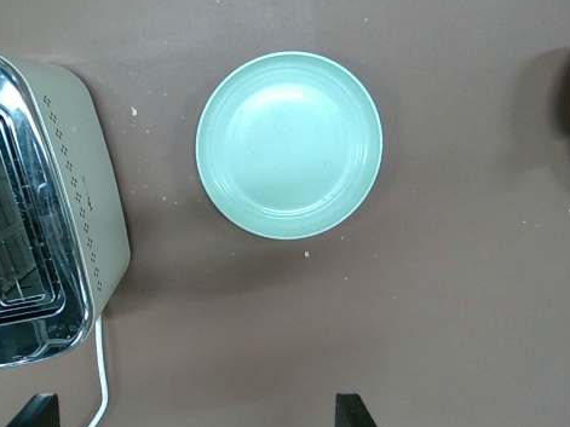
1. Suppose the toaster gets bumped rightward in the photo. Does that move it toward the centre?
yes
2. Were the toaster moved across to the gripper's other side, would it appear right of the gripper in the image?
yes
